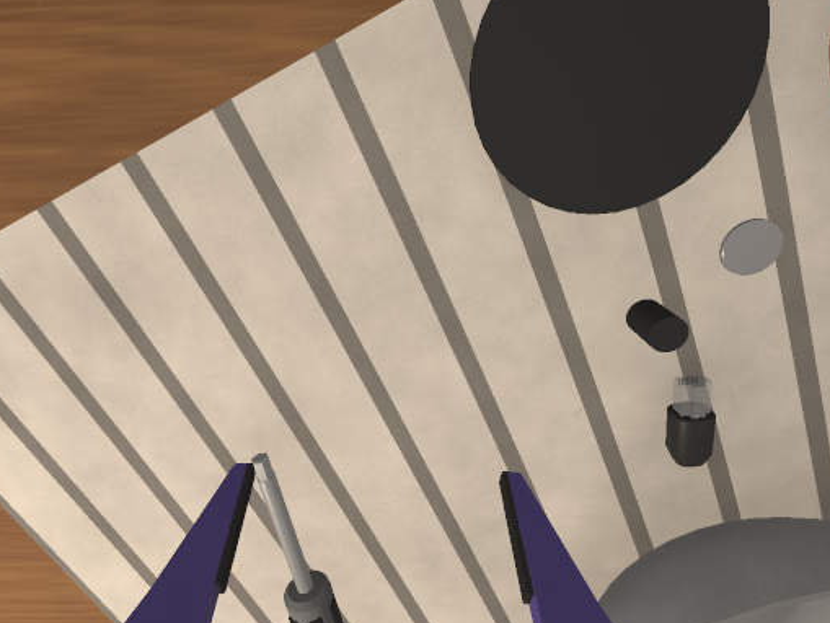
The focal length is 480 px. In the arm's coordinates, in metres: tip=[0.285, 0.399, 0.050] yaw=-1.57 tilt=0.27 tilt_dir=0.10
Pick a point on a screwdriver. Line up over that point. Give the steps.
Screwdriver: pixel (310, 602)
Spot straight below the gripper: (385, 349)
Error right in the picture: about -0.032 m
Error up in the picture: about -0.131 m
Picture right, in the arm's axes = (cos(yaw), sin(yaw)) = (cos(-1.57), sin(-1.57)) = (0.001, -1.000)
Picture up, in the arm's axes = (-sin(yaw), cos(yaw)) = (1.000, 0.001)
Move = error right * picture right + error up * picture up = -0.032 * (0.001, -1.000) + (-0.131) * (1.000, 0.001) = (-0.131, 0.032) m
New position = tip + move = (0.285, 0.399) + (-0.131, 0.032) = (0.154, 0.431) m
Distance to move = sqrt((-0.131)^2 + 0.032^2) = 0.135 m
Lined up to begin with (within 0.02 m)? 0.135 >= 0.02, so no
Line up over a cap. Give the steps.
Cap: pixel (657, 325)
Spot straight below the gripper: (385, 349)
Error right in the picture: about 0.100 m
Error up in the picture: about 0.024 m
Picture right, in the arm's axes = (cos(yaw), sin(yaw)) = (cos(-1.57), sin(-1.57)) = (0.001, -1.000)
Picture up, in the arm's axes = (-sin(yaw), cos(yaw)) = (1.000, 0.001)
Move = error right * picture right + error up * picture up = 0.100 * (0.001, -1.000) + 0.024 * (1.000, 0.001) = (0.024, -0.100) m
New position = tip + move = (0.285, 0.399) + (0.024, -0.100) = (0.309, 0.299) m
Distance to move = sqrt(0.024^2 + (-0.100)^2) = 0.103 m
Lined up to begin with (within 0.02 m)? 0.103 >= 0.02, so no
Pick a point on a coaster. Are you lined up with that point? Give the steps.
Coaster: pixel (618, 62)
Spot straight below the gripper: (385, 349)
Error right in the picture: about 0.074 m
Error up in the picture: about 0.110 m
Picture right, in the arm's axes = (cos(yaw), sin(yaw)) = (cos(-1.57), sin(-1.57)) = (0.001, -1.000)
Picture up, in the arm's axes = (-sin(yaw), cos(yaw)) = (1.000, 0.001)
Move = error right * picture right + error up * picture up = 0.074 * (0.001, -1.000) + 0.110 * (1.000, 0.001) = (0.110, -0.074) m
New position = tip + move = (0.285, 0.399) + (0.110, -0.074) = (0.395, 0.325) m
Distance to move = sqrt(0.110^2 + (-0.074)^2) = 0.133 m
Lined up (within 0.02 m)? 0.133 >= 0.02, so no
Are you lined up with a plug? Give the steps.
Plug: pixel (690, 421)
Spot straight below the gripper: (385, 349)
Error right in the picture: about 0.127 m
Error up in the picture: about -0.020 m
Picture right, in the arm's axes = (cos(yaw), sin(yaw)) = (cos(-1.57), sin(-1.57)) = (0.001, -1.000)
Picture up, in the arm's axes = (-sin(yaw), cos(yaw)) = (1.000, 0.001)
Move = error right * picture right + error up * picture up = 0.127 * (0.001, -1.000) + (-0.020) * (1.000, 0.001) = (-0.020, -0.127) m
New position = tip + move = (0.285, 0.399) + (-0.020, -0.127) = (0.265, 0.272) m
Distance to move = sqrt((-0.020)^2 + (-0.127)^2) = 0.129 m
Lined up (within 0.02 m)? 0.129 >= 0.02, so no
